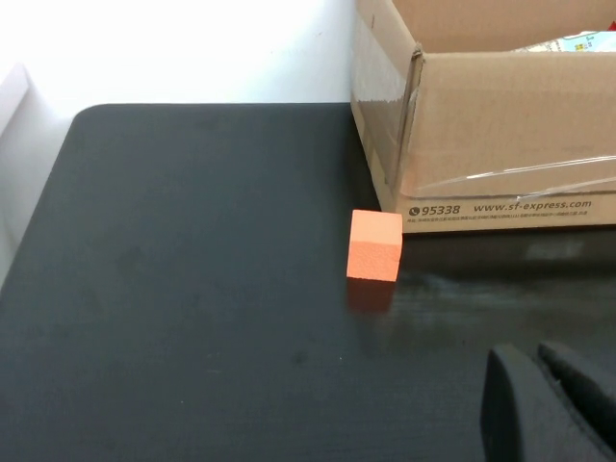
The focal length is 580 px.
the orange cube near (374, 245) grasp width - 4 centimeters
the orange cube near (374, 245) camera distance - 41 centimeters
